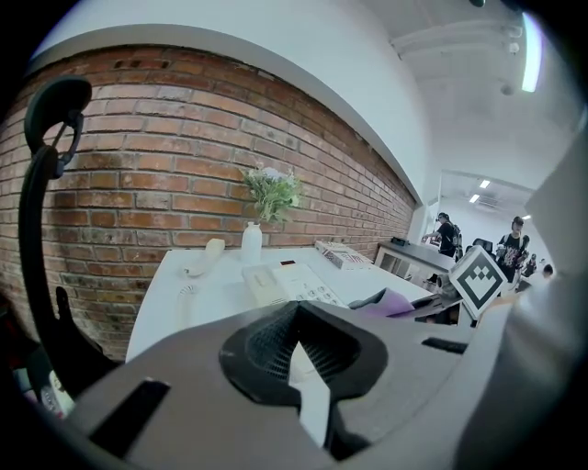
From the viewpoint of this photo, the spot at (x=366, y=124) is five hundred forty-one millimetres away.
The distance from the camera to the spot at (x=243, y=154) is four hundred twenty-four millimetres.
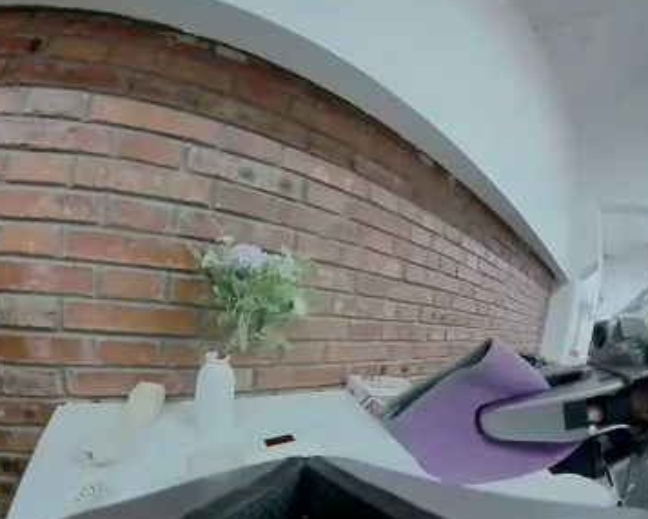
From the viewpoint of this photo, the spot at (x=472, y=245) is one thousand fifty-seven millimetres away.
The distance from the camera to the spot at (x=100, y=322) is three hundred sixty-three millimetres.
